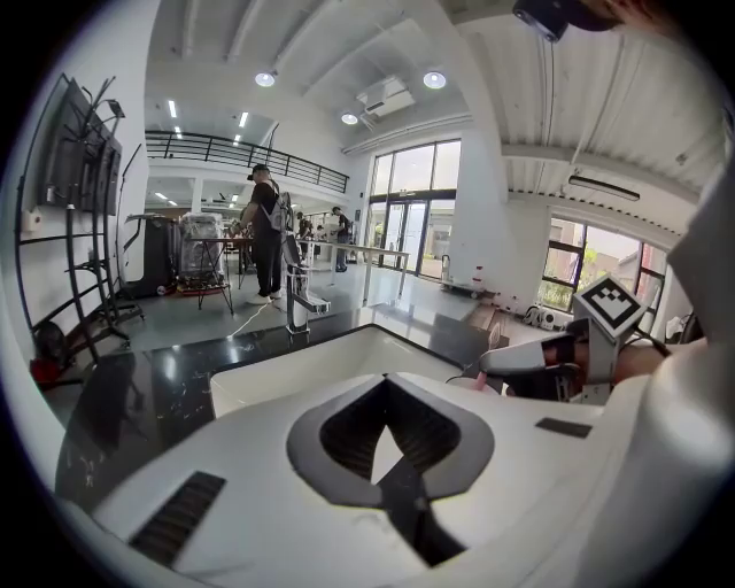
I'm checking: point [388, 296] further than 1.1 meters from the camera?
Answer: yes
Distance of point [365, 187] from camera < 9 meters?
Answer: yes
What is the true 3D distance from point [365, 187] to point [462, 169] in metres? A rough figure will do. Reply in plain English.
Answer: The real-world distance between point [365, 187] and point [462, 169] is approximately 2.9 meters.
